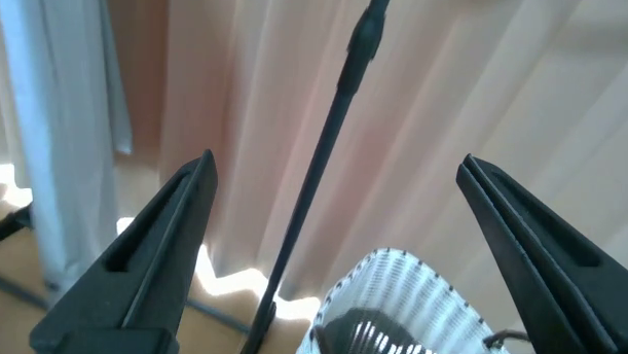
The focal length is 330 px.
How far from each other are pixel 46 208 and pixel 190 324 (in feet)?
1.457

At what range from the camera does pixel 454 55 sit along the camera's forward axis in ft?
1.842

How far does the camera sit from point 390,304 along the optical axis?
642mm

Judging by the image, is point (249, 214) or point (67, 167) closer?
point (67, 167)

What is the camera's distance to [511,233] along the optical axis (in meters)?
0.106

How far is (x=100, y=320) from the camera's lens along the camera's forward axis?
7.3 centimetres

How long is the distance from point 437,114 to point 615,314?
59.4 centimetres

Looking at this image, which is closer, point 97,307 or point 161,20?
point 97,307

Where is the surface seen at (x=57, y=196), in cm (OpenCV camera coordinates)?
(-39.0, 2.9, 50.1)

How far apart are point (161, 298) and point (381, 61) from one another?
0.569 metres

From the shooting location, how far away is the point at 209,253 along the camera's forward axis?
3.110 ft

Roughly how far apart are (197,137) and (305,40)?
0.335m

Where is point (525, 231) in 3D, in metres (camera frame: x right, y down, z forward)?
(0.065, 0.016, 0.100)

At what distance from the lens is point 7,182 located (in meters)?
0.950

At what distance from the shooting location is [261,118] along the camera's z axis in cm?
69.4

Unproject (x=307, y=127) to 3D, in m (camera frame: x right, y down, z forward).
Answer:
(-0.012, -0.101, 0.681)

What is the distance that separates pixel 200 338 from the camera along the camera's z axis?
788 millimetres

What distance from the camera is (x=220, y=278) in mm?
923

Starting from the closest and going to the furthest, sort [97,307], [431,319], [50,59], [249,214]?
[97,307]
[50,59]
[431,319]
[249,214]

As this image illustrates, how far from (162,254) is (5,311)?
955 mm

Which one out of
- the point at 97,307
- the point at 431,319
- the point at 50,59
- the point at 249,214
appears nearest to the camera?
the point at 97,307

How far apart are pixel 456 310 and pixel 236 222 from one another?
1.847ft
